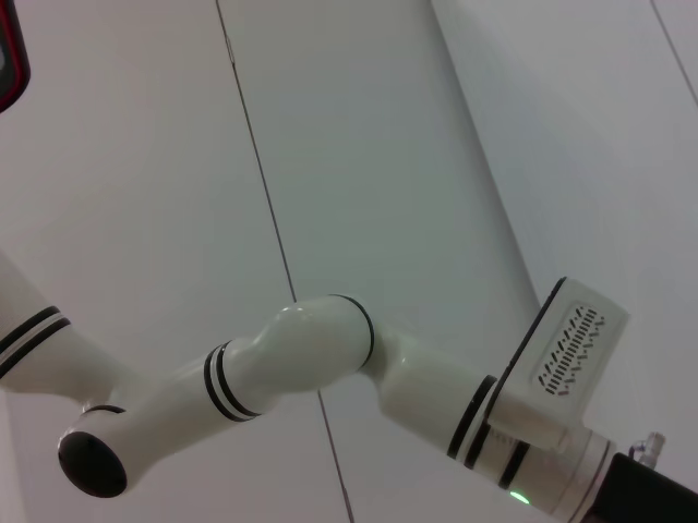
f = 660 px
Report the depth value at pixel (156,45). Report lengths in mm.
Looks like 1087 mm.

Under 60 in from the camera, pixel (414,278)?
Yep

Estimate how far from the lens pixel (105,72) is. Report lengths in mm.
The camera is 1058 mm from pixel (105,72).

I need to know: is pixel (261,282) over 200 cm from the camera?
Nope

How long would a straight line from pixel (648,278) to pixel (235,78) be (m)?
It comes to 0.702 m.

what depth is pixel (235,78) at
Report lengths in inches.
About 43.1 in.

